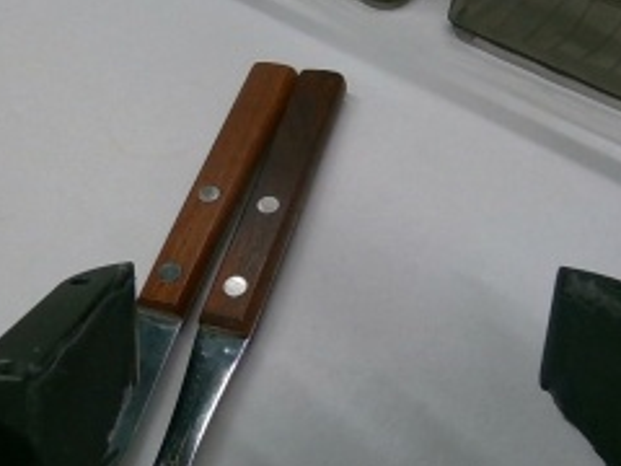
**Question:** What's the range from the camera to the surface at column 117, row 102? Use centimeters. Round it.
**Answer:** 20 cm

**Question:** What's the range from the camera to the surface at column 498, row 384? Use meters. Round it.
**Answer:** 0.13 m

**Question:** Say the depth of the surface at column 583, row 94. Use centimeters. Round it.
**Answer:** 19 cm

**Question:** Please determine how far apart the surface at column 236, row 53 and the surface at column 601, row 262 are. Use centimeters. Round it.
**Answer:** 14 cm

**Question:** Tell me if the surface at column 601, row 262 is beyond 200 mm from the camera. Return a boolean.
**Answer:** false

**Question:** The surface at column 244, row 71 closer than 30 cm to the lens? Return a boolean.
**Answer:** true

